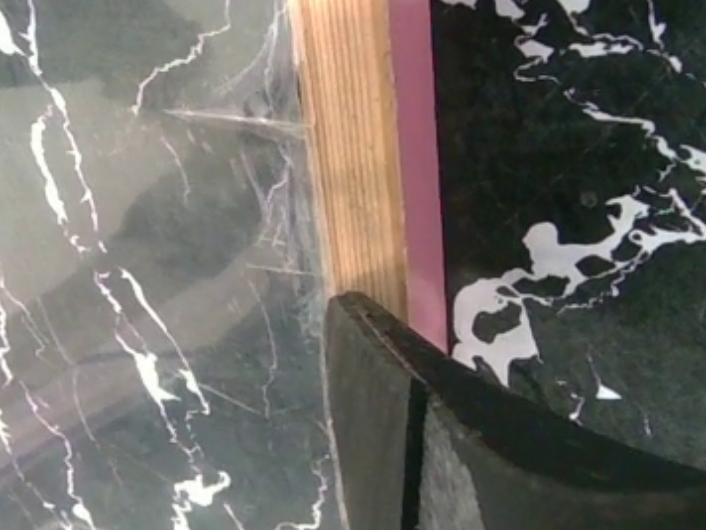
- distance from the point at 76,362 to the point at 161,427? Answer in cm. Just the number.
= 2.9
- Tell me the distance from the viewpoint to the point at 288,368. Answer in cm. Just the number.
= 19.8
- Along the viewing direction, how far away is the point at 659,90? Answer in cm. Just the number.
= 13.6
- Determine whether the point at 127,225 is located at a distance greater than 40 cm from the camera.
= no
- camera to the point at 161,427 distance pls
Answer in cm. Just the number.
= 22.8
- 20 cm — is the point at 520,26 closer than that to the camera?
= yes
